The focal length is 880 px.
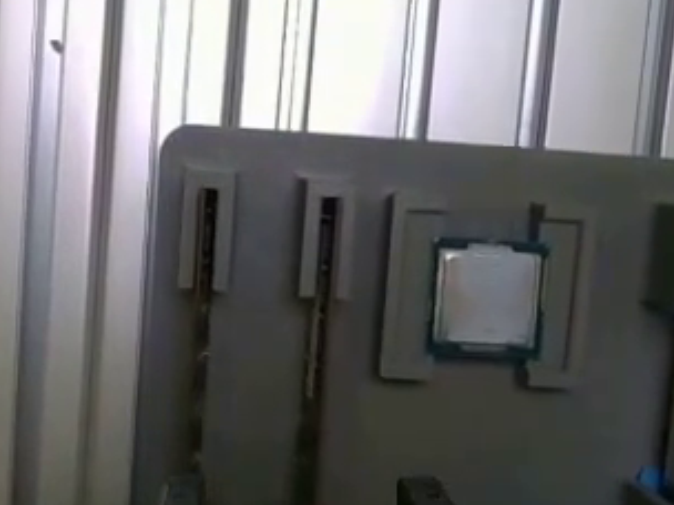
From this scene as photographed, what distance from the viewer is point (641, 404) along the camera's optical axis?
29.8 cm

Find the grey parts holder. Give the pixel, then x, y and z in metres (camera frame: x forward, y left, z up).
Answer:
[506, 475], at (0.294, -0.055, -0.073)

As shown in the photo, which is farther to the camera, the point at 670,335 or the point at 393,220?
the point at 670,335

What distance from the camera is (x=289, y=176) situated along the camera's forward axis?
0.28 m

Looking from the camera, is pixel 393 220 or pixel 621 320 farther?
pixel 621 320

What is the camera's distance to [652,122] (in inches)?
11.86

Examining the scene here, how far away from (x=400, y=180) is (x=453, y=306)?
0.140ft

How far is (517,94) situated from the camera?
29.3 centimetres

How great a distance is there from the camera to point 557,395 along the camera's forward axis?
0.29m

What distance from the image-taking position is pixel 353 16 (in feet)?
0.93

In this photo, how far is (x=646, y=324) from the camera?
29.6cm

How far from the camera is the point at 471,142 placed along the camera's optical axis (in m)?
0.28

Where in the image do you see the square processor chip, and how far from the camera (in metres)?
[488,295], 0.277 metres

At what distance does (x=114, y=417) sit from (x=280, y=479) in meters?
0.06

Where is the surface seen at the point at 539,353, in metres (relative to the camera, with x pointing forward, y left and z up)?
(0.283, -0.063, -0.032)

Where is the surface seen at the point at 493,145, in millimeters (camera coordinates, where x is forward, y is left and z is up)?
(292, -50, 35)

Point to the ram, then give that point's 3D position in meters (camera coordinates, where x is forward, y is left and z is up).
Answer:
(309, 362), at (0.276, 0.009, -0.034)

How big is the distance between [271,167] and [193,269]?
0.04 m

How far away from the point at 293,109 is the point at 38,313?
0.350 feet
